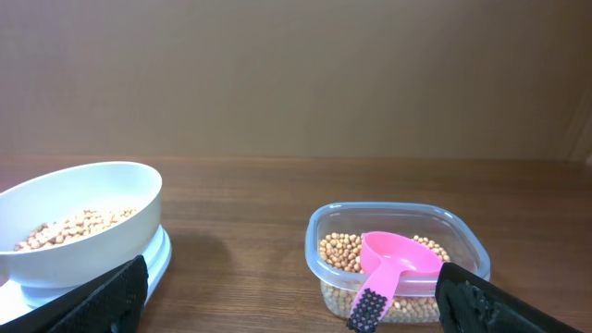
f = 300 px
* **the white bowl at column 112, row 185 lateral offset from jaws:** 232 millimeters left
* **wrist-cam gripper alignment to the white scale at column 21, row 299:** 262 millimeters left, then 164 millimeters down
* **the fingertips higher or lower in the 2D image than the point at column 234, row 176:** lower
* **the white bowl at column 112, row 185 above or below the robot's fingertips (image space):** above
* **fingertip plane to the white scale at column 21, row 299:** 134 millimeters
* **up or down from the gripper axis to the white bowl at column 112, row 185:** down
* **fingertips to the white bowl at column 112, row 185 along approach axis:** 262 millimeters
